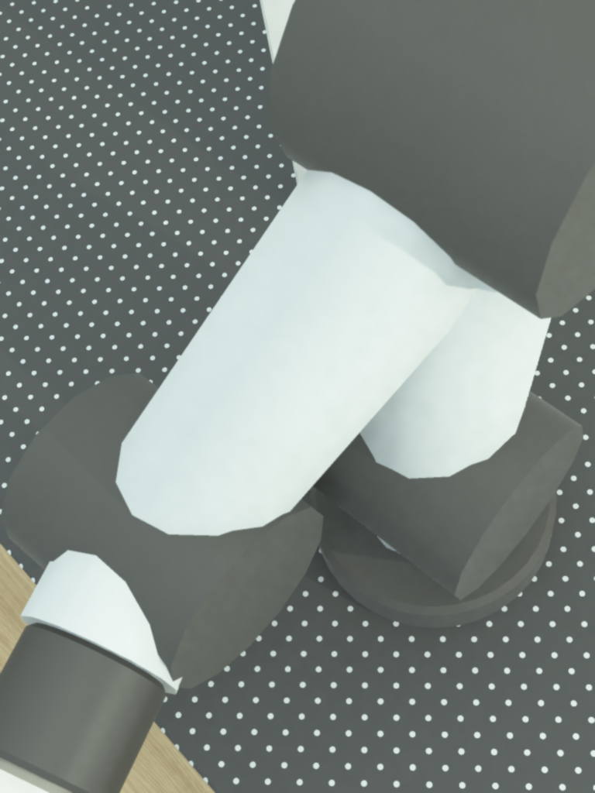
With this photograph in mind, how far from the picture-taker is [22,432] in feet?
2.505

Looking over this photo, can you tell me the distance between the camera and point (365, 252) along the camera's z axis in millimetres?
419

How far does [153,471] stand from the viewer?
1.698 ft

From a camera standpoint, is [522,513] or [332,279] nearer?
[332,279]

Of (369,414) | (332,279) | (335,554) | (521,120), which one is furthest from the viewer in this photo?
(335,554)

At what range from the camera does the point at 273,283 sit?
1.473 feet

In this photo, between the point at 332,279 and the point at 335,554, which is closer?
the point at 332,279

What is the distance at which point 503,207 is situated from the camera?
0.367 metres

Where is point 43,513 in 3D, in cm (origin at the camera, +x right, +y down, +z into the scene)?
(-12.0, 5.5, 55.3)

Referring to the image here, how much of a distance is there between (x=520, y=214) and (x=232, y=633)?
0.948 ft

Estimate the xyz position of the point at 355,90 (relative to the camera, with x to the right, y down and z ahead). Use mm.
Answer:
(19, -101, 386)

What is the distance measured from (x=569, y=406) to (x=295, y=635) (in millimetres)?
220

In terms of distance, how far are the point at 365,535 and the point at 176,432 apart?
19.9 centimetres

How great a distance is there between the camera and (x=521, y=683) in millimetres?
657

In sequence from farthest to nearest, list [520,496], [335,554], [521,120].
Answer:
[335,554] > [520,496] > [521,120]

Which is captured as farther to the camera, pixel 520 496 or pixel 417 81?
pixel 520 496

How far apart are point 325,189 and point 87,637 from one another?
23.2 centimetres

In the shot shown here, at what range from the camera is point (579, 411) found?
2.373ft

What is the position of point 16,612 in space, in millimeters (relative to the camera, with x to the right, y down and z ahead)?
(-371, 286, 1544)

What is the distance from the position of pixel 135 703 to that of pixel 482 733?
0.711 ft

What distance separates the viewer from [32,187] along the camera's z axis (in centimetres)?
84.9

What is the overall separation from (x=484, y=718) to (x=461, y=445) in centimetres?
19.7

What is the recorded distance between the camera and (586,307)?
29.68 inches
